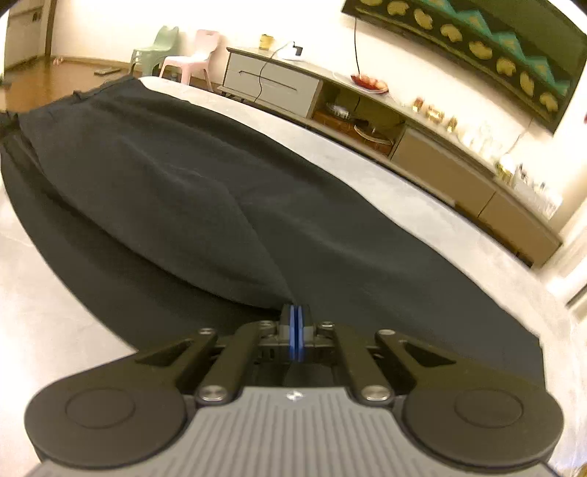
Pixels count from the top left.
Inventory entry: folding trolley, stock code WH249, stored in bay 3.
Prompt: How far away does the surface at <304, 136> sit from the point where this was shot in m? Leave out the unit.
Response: 0.45

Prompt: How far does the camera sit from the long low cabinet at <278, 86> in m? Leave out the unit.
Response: 1.35

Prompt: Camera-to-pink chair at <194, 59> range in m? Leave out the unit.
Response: 1.67

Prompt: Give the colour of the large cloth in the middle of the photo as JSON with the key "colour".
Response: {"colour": "black"}

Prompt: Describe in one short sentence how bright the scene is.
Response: The scene is brightly lit, with a pale, washed-out look on the right.

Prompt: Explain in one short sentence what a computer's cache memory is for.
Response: Cache memory keeps frequently used data close to the processor so it can be reached quickly.

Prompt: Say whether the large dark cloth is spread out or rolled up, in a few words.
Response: spread out, with a fold

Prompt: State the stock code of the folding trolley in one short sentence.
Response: The folding trolley's stock code is WH249.

